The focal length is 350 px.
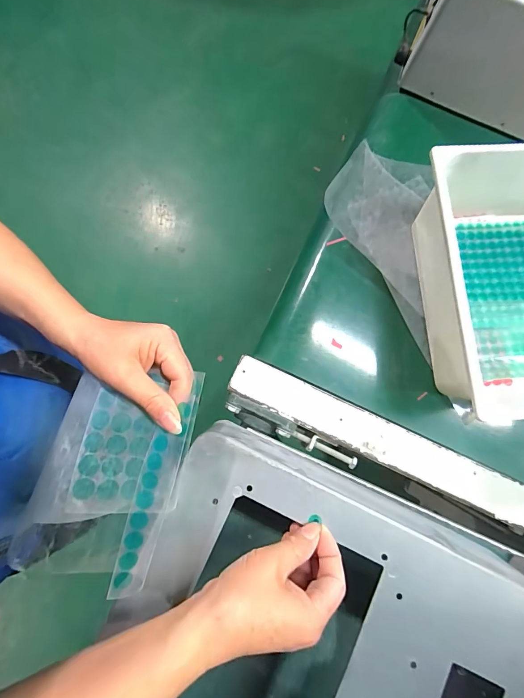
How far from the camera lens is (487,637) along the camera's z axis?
0.942 ft

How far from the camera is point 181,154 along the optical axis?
4.591 feet

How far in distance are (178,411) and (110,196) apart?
131.3 cm

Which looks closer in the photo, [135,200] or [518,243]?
[518,243]

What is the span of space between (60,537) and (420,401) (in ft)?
1.27

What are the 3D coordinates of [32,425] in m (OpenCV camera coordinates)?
(-0.226, 0.073, 0.348)

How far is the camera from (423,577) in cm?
29.1

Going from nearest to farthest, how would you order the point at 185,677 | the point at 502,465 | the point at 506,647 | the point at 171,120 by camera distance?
1. the point at 185,677
2. the point at 506,647
3. the point at 502,465
4. the point at 171,120

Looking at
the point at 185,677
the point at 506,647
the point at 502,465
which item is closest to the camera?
the point at 185,677

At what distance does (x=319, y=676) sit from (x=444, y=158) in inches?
22.63

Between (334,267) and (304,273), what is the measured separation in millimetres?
41

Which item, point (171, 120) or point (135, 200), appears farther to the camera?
point (171, 120)

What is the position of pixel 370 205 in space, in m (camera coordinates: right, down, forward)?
(0.144, -0.194, 0.453)

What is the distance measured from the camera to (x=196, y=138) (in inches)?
56.50

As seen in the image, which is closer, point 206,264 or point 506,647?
point 506,647

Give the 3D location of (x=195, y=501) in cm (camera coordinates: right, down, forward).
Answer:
(-5.4, 12.3, 29.3)

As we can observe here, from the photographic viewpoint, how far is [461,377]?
376mm

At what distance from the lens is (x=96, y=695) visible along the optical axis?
20.8cm

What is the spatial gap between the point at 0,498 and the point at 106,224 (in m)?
1.21

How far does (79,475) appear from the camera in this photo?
25.3 centimetres

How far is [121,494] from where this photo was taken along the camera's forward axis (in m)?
0.26

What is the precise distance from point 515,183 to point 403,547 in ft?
1.39

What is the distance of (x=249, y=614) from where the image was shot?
0.745 ft
